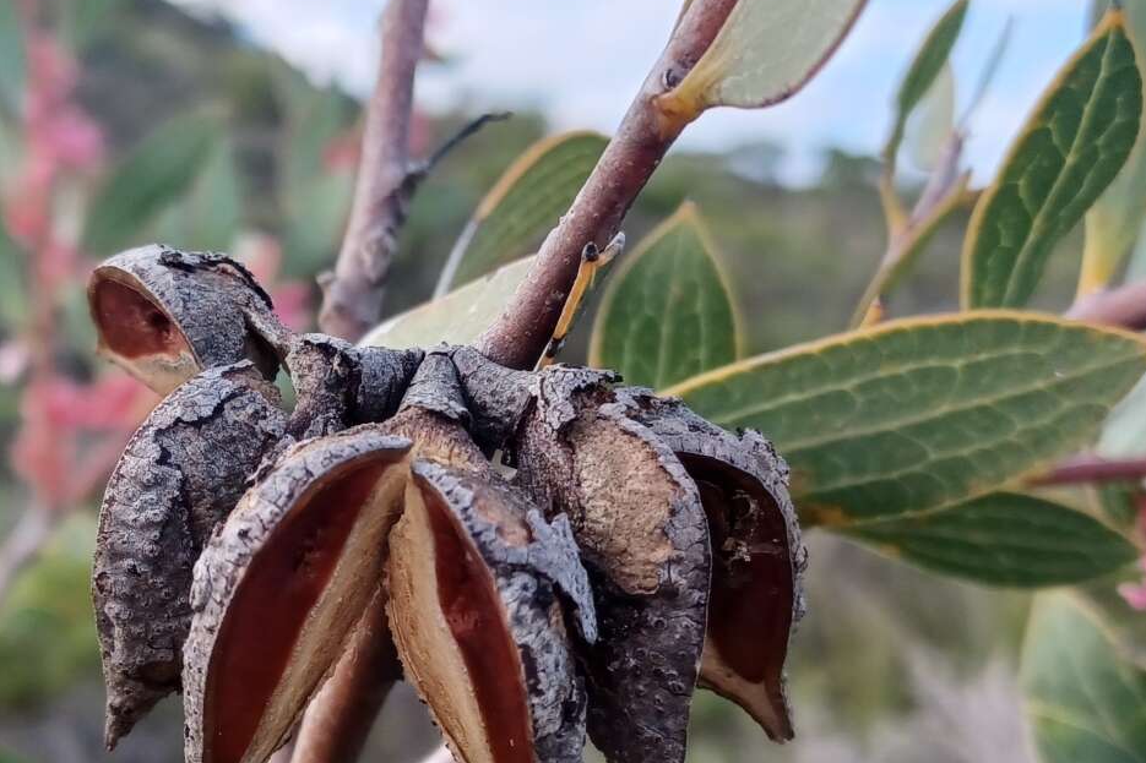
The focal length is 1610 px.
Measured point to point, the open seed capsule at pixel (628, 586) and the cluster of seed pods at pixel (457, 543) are 1.0 cm apart.
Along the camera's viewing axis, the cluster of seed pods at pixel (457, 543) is 8.8 cm out.
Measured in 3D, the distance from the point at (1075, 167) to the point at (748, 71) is 4.8 cm.
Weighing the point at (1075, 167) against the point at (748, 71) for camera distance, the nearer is the point at (748, 71).
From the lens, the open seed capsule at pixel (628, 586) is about 9.1 cm away.
